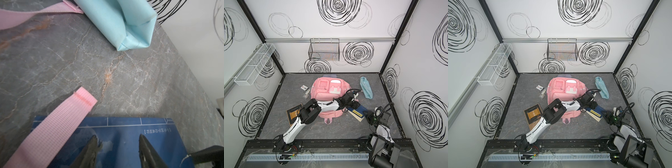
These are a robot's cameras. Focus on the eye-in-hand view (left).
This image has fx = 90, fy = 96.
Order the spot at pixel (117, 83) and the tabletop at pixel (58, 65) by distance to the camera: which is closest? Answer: The tabletop at pixel (58, 65)
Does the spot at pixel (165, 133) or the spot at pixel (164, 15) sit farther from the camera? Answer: The spot at pixel (164, 15)
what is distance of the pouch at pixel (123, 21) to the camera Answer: 143 millimeters
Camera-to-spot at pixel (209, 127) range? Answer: 222 millimeters
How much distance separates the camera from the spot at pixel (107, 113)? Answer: 121 millimeters
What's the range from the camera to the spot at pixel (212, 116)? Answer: 248 millimeters
